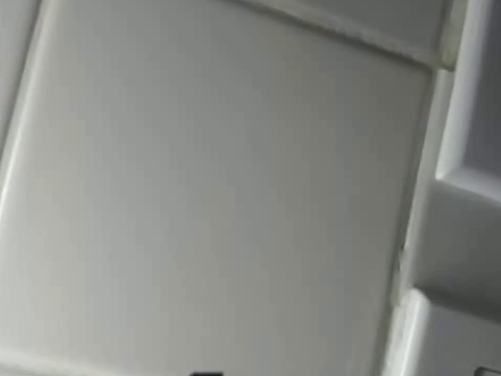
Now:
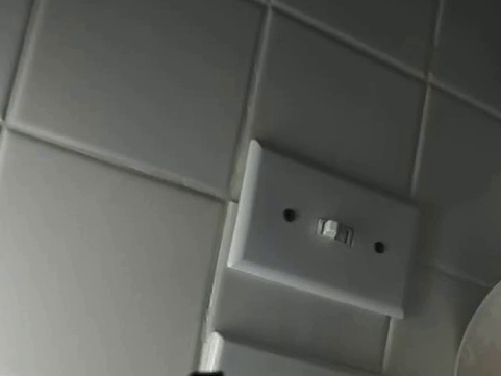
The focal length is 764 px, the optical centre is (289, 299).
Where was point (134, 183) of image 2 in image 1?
[281, 36]
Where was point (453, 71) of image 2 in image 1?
out of view
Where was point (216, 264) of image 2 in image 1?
[416, 174]
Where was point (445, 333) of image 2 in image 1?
out of view
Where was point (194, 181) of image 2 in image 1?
[380, 34]
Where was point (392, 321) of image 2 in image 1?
out of view
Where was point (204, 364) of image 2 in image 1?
[394, 342]
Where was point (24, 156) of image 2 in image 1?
out of view
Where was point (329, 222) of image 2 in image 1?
out of view
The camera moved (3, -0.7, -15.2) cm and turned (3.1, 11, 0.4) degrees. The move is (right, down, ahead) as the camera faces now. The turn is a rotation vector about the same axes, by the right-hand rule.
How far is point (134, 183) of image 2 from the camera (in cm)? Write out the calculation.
Match in image 1: (281, 36)
Lens distortion: small
With the camera's turn undone = (281, 36) rotated by (-3.1, -11, -0.4) degrees = (132, 77)
Parallax in y = 77 - 183 = -106 px
Pixels from centre = 77 - 299 = -222 px
Depth = (focal length * move down - pixels from centre * move ahead) / parallax = (764 * (-0.7) - (-222) * (-15.2)) / (-106) = (-534.8 - 3374.4) / (-106) = -3909.2 / (-106) = 36.9 cm
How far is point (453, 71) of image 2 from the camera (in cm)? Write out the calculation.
Match in image 1: out of view, so can't triangulate
Depth ≈ 47.4 cm
